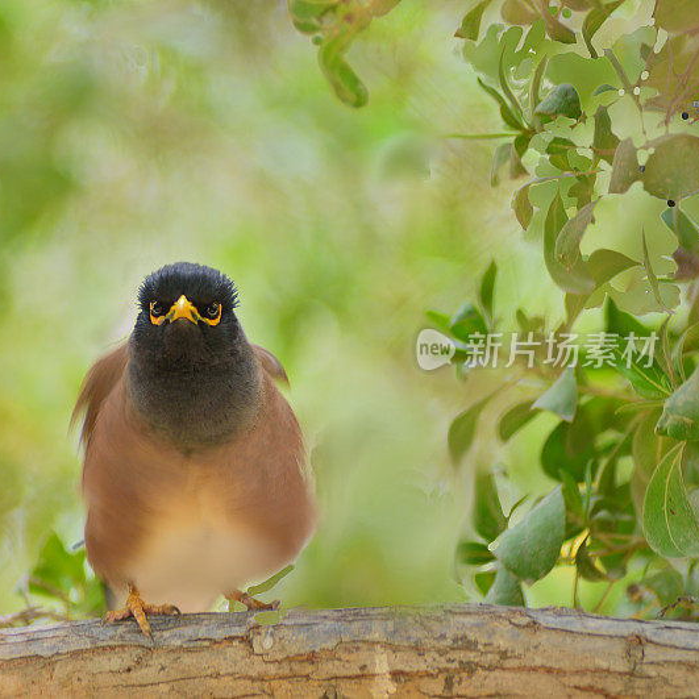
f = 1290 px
Measure the width of the bird @ <188, 454> from the image.
Options: 15.8 cm | 9.9 cm

9.9 cm

